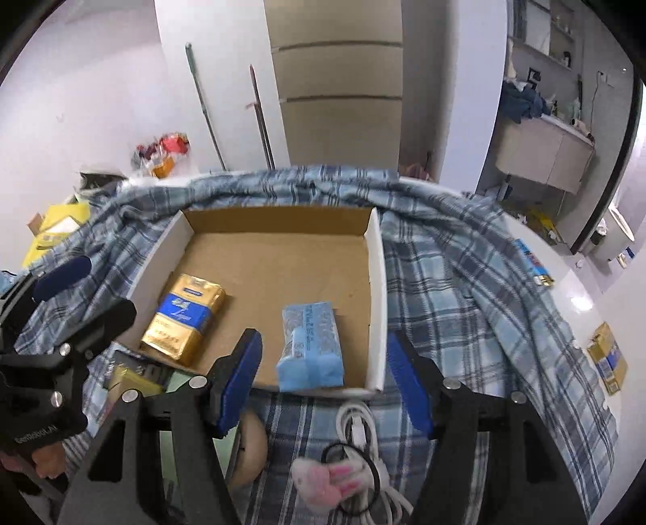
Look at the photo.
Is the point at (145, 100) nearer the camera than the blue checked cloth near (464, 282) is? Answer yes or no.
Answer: No
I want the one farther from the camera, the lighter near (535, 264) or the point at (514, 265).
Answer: The lighter near (535, 264)
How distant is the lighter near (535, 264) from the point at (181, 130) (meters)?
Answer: 3.379 m
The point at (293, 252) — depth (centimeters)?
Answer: 27.1 cm
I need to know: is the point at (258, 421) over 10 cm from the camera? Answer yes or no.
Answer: Yes
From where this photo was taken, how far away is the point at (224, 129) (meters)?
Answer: 1.444 m
